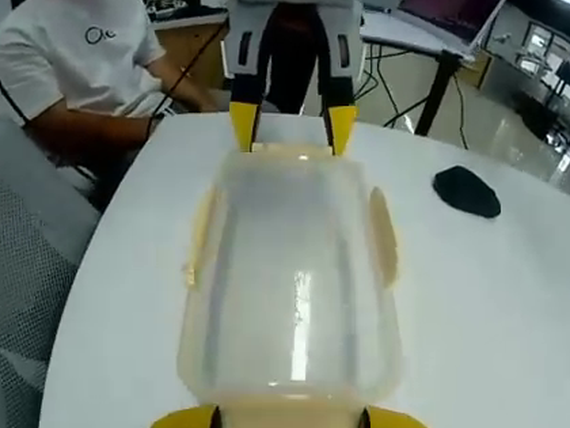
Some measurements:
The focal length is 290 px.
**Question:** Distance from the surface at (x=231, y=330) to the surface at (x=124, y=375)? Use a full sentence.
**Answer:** Going straight from the surface at (x=124, y=375) to the surface at (x=231, y=330) covers 9.7 cm.

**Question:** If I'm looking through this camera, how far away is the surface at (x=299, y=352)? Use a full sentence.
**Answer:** Relative to the camera, the surface at (x=299, y=352) sits at a depth of 16.4 cm.

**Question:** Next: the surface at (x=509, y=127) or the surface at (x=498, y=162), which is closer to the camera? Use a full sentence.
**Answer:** Of the two, the surface at (x=509, y=127) and the surface at (x=498, y=162), the one nearest the camera is the surface at (x=498, y=162).

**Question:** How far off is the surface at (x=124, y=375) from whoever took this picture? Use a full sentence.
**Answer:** Seen from the camera, the surface at (x=124, y=375) lies at a depth of 16.4 cm.

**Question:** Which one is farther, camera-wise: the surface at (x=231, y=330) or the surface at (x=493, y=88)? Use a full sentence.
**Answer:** Ranking the surface at (x=231, y=330) and the surface at (x=493, y=88) by depth, the farther comes out as the surface at (x=493, y=88).

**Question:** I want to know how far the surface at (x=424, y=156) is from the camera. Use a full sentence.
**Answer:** The camera is separated from the surface at (x=424, y=156) by 38.1 cm.

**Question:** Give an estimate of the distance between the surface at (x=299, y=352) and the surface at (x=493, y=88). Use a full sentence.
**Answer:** The estimated distance from the surface at (x=493, y=88) to the surface at (x=299, y=352) is 482.6 cm.

